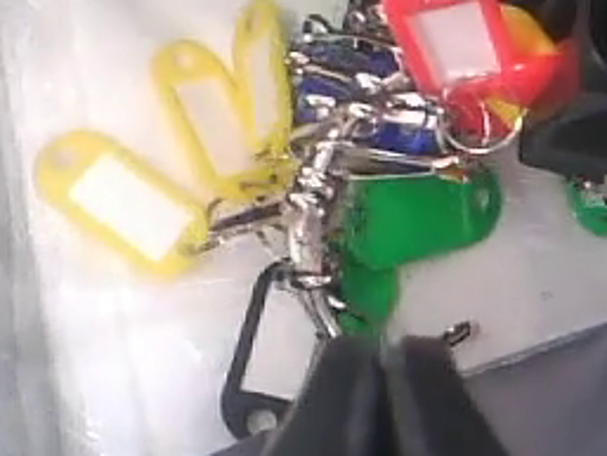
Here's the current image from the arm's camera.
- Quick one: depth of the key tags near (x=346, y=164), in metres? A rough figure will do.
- 0.28 metres.
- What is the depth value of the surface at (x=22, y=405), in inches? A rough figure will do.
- 11 inches.
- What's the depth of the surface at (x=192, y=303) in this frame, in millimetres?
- 288 millimetres.
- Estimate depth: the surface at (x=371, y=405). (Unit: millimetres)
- 101 millimetres.
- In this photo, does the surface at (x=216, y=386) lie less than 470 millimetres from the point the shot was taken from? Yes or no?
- Yes.
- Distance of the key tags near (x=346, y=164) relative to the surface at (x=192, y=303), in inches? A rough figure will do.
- 2 inches.
